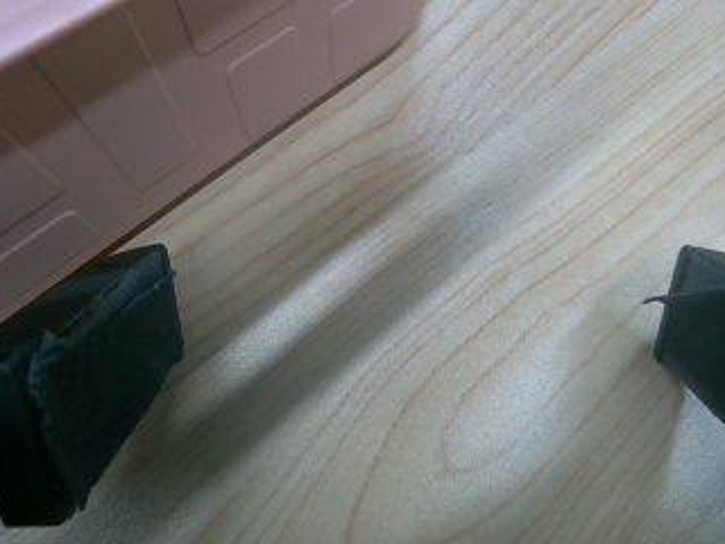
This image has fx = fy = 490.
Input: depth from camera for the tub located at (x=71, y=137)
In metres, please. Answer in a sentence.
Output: The range from the camera to the tub located at (x=71, y=137) is 0.075 metres.
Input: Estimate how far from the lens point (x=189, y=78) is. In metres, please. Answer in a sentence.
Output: Seen from the camera, point (x=189, y=78) lies at a depth of 0.083 metres.
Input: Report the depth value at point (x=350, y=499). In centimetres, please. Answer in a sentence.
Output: Looking through the camera, point (x=350, y=499) is about 8.4 centimetres away.
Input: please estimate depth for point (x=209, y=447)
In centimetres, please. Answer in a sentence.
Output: Point (x=209, y=447) lies at roughly 8.8 centimetres from the camera.
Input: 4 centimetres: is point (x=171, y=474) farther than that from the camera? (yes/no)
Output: yes
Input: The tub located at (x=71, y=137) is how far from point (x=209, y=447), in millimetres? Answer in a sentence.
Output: The direct distance between point (x=209, y=447) and the tub located at (x=71, y=137) works out to 56 millimetres.
